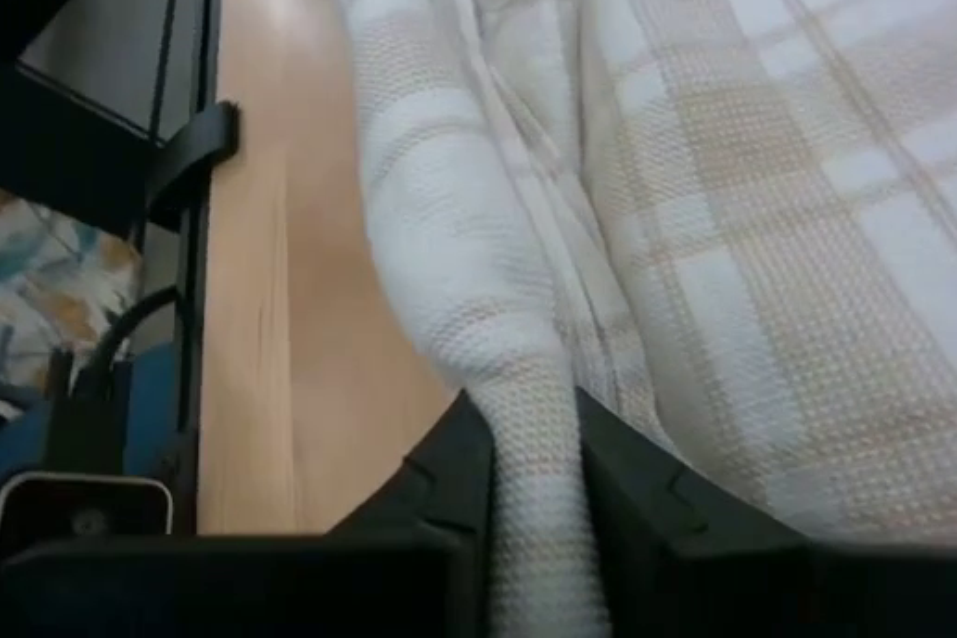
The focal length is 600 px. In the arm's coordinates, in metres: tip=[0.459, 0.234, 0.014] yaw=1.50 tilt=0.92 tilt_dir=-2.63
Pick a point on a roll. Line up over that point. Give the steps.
Roll: at (509, 370)
Spot straight below the gripper: (531, 409)
Offset right in the image: about 0.009 m, ignoring height (the point only appears left of the landing spot because of the viewpoint)
Offset up in the image: about 0.002 m
Image right, in the arm's axes = (cos(yaw), sin(yaw)) = (cos(1.50), sin(1.50)) = (0.071, 0.997)
Image up, in the arm's axes = (-sin(yaw), cos(yaw)) = (-0.997, 0.071)
Move = offset right * image right + offset up * image up = 0.009 * (0.071, 0.997) + 0.002 * (-0.997, 0.071) = (-0.001, 0.009) m
Goal = tip + move = (0.459, 0.234) + (-0.001, 0.009) = (0.458, 0.243) m
Length of the move = sqrt((-0.001)^2 + 0.009^2) = 0.009 m
Lined up before moving (within 0.02 m)? 0.009 < 0.02, so yes
